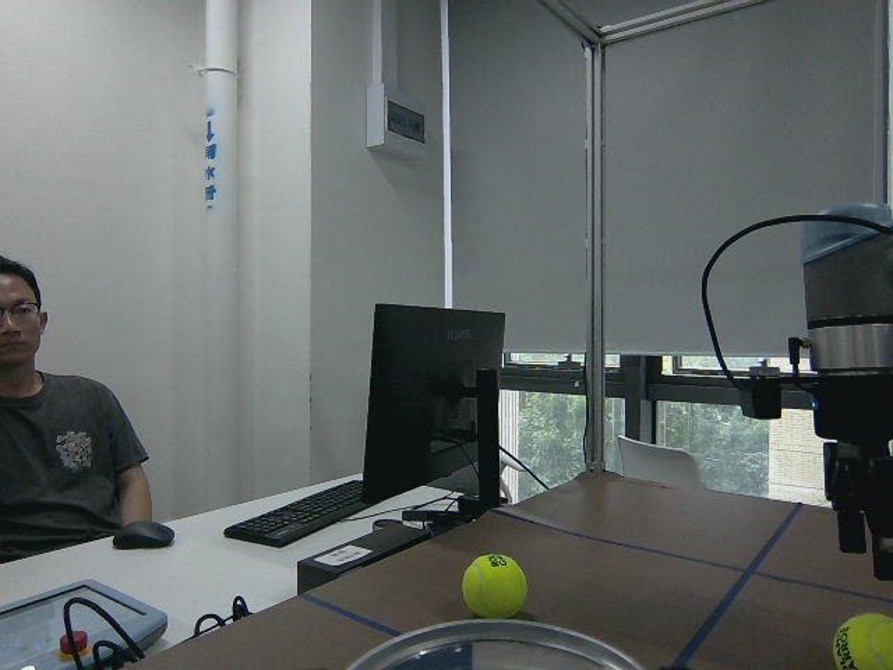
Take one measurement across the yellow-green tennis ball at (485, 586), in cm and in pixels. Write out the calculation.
Physical size ~ 6.7 cm
Edges: (462, 586), (526, 586)
Size in pixels = 526 - 462 = 64 px
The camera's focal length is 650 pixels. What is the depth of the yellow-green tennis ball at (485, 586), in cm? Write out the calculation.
Depth = focal length * physical size / size in pixels = 650 * 6.7 / 64 = 68.0 cm
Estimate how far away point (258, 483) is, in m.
2.539
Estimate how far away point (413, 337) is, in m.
1.093
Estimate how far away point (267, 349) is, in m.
2.524
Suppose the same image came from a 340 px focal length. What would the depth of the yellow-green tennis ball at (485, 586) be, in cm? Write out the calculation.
Depth = focal length * physical size / size in pixels = 340 * 6.7 / 64 = 35.6 cm
